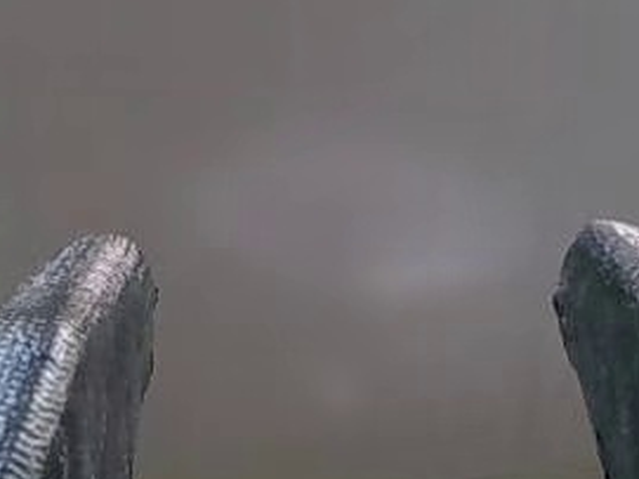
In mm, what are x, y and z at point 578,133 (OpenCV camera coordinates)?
(89, -37, 333)

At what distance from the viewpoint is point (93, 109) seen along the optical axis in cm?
27.4

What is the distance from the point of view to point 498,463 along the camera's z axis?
0.378 metres

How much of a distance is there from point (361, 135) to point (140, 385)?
216 mm

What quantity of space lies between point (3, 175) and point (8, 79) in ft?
0.094

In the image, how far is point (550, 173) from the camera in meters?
0.335

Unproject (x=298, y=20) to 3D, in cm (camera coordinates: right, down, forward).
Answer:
(-0.7, -6.6, 28.4)

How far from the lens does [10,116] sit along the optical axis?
26.7 centimetres

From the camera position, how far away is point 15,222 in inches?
10.96

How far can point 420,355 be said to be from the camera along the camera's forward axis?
346mm

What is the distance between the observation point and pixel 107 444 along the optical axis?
3.15 inches

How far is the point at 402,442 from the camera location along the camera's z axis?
1.175ft

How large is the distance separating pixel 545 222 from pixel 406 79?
0.258 ft

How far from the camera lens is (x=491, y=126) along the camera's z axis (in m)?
0.320

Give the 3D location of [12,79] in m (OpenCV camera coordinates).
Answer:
(-0.086, -0.045, 0.263)
